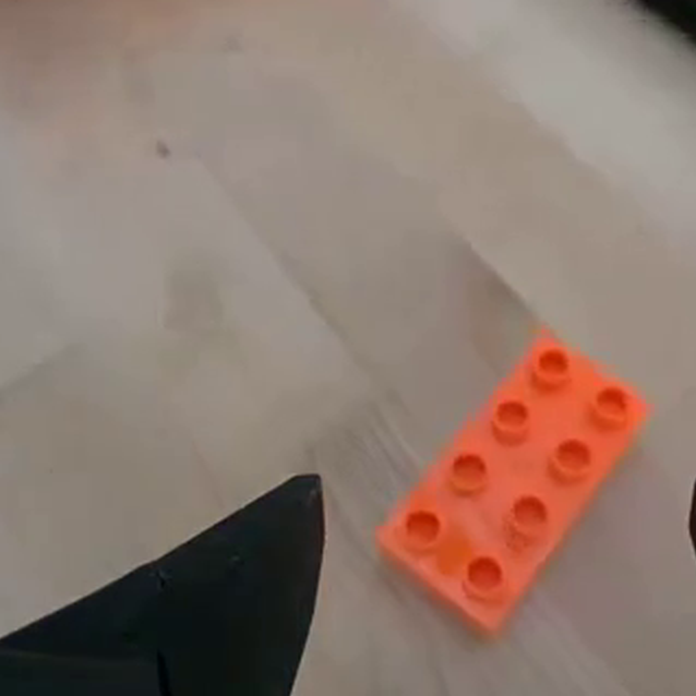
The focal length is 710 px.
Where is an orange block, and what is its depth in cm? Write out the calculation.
Location: (472, 533)
Opposite edges: (431, 588), (598, 370)
Apparent span = √((598 - 431)² + (588 - 370)²) = 275 px
Physical span ≈ 6.2 cm
Distance = focal length × physical span / apparent span = 710 × 6.2 / 275 = 16.0 cm
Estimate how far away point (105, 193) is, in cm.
21.4
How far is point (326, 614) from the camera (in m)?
0.158
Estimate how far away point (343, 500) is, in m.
0.170
